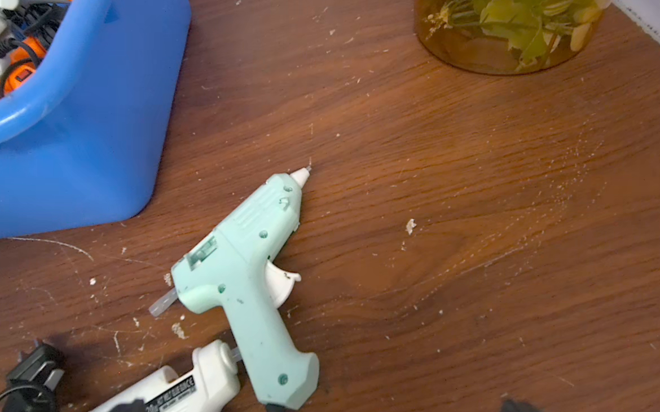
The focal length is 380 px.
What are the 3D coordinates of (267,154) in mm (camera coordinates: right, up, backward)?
(-51, 39, -303)

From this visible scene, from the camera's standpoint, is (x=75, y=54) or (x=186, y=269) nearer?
(x=75, y=54)

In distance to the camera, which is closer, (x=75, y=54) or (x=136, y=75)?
(x=75, y=54)

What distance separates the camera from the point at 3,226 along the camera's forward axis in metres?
0.261

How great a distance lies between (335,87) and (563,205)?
0.191m

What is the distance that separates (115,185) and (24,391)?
122mm

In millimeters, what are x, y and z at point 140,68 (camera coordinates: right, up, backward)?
(-140, 95, -272)

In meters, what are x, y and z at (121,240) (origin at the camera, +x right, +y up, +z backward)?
(-0.159, -0.025, -0.278)

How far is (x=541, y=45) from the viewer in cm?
29.5

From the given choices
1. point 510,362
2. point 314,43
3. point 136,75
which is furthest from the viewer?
point 314,43

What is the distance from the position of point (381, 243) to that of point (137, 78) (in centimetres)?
20.4

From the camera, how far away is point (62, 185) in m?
0.224

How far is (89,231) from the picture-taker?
11.27 inches

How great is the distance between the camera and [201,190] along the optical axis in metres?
0.292

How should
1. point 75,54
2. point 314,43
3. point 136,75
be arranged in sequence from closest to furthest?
1. point 75,54
2. point 136,75
3. point 314,43

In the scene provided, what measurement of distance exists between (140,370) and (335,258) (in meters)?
0.139

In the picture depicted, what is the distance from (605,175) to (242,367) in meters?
0.256

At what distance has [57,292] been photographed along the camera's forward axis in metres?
0.266

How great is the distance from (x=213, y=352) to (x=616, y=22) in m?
0.388

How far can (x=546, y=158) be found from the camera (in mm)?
271

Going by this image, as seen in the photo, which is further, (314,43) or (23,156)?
(314,43)

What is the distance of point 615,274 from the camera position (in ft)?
0.736

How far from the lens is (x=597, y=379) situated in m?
0.198
